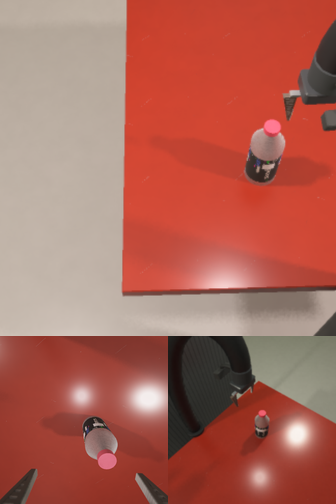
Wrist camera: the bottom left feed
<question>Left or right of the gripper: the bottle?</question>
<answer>right</answer>
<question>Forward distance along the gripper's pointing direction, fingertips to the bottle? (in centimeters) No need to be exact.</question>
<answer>13 centimeters</answer>
